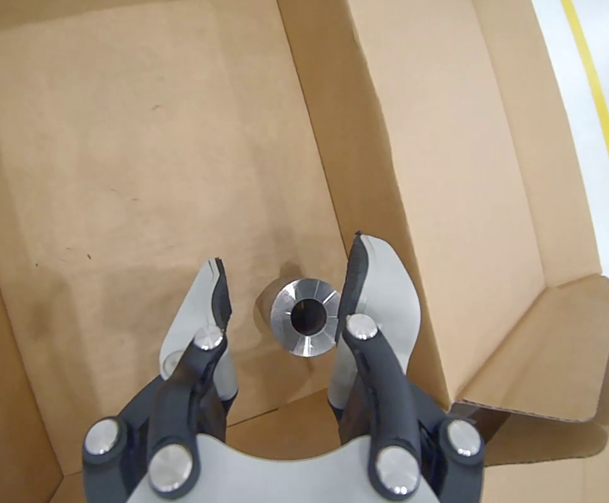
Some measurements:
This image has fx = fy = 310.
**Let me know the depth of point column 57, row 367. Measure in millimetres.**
Around 160 mm.

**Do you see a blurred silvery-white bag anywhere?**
No.

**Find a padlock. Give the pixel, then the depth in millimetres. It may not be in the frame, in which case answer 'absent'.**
absent

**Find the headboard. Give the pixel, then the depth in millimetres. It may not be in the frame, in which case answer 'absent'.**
absent

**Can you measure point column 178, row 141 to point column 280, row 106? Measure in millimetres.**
About 68 mm, straight-line.

